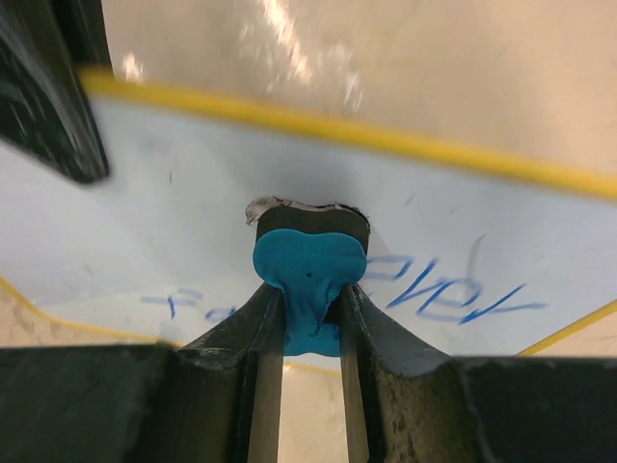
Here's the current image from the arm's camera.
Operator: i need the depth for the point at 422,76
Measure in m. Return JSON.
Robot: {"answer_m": 0.265}
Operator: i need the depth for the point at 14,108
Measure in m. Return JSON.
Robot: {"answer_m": 0.099}
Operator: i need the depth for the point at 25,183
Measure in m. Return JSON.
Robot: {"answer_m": 0.150}
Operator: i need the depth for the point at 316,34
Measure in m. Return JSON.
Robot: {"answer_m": 0.260}
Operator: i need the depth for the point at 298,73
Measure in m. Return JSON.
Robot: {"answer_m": 0.264}
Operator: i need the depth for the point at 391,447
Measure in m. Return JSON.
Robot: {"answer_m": 0.064}
